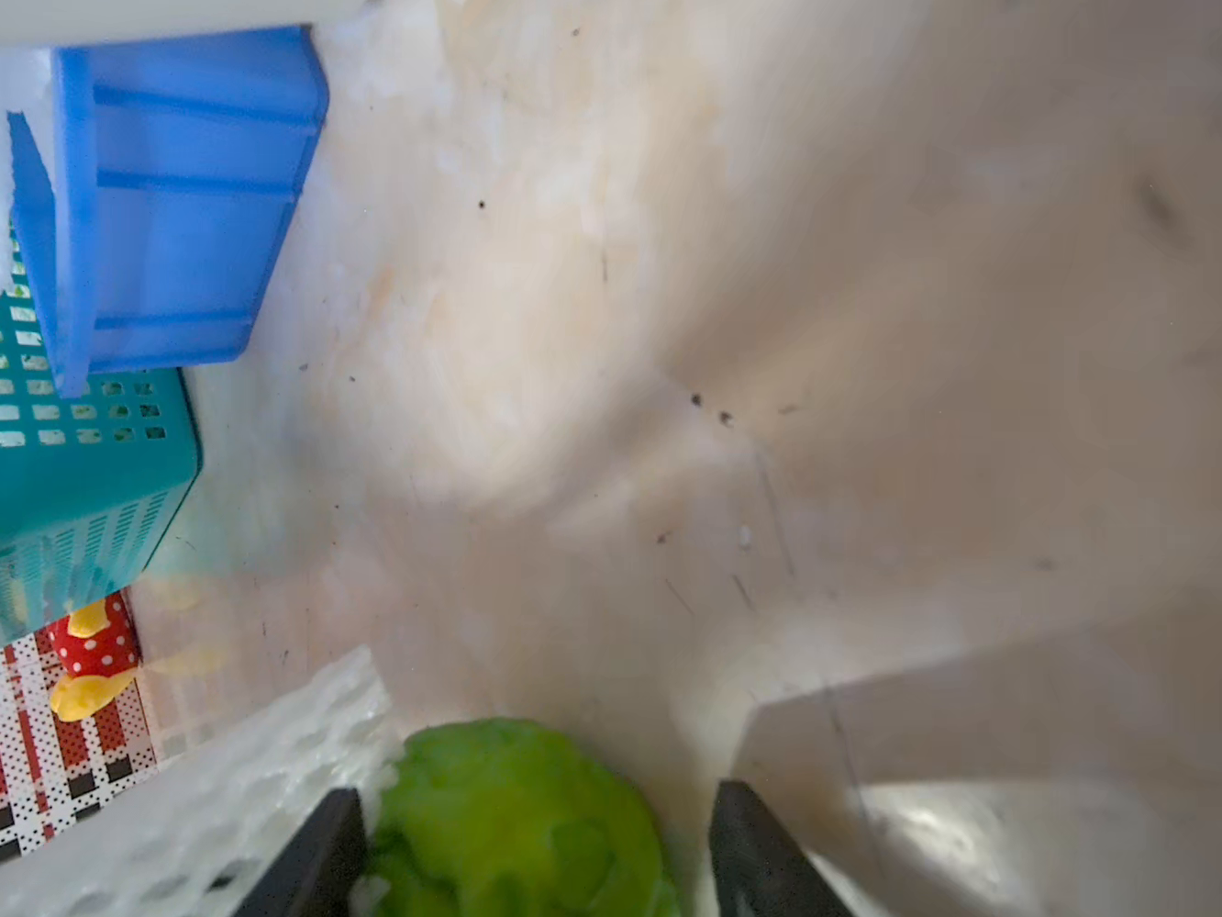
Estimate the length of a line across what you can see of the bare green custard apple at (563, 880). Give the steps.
Real size ~ 4.8 cm
Endpoints: (383, 880), (670, 880)
Size in the image = 670 - 383 = 287 px
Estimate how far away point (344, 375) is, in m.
0.184
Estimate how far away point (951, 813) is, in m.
0.080
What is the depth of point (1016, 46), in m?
0.063
